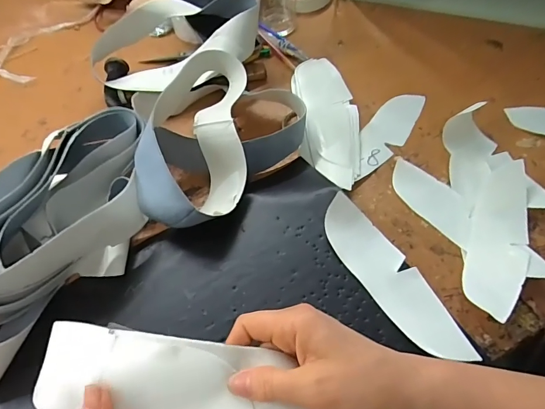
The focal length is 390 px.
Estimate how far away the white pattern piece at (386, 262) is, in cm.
40.0
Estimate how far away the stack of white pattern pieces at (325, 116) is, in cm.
54.2
